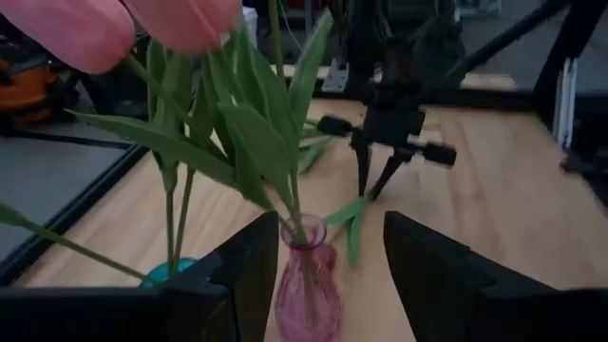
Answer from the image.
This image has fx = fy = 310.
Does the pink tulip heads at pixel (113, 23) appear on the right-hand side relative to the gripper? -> No.
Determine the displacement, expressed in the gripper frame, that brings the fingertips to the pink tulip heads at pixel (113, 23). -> Left 8.5 cm; up 7.0 cm; forward 3.4 cm.
